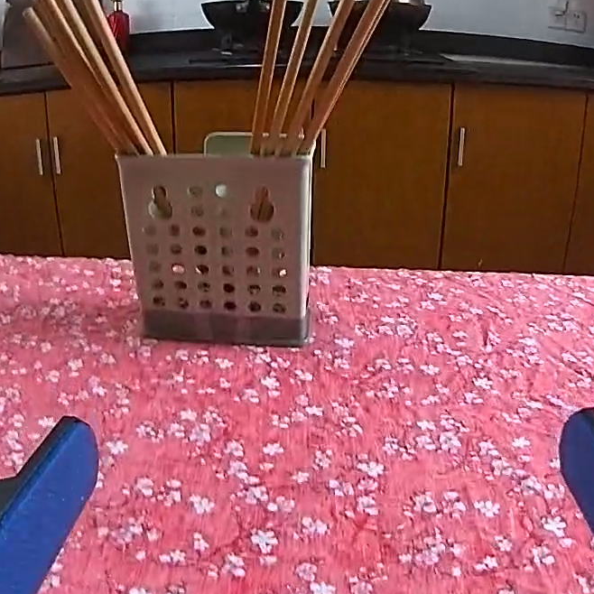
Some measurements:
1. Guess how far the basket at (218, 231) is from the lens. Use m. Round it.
It's about 0.38 metres away.
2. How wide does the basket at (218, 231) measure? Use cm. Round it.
Around 13 centimetres across.
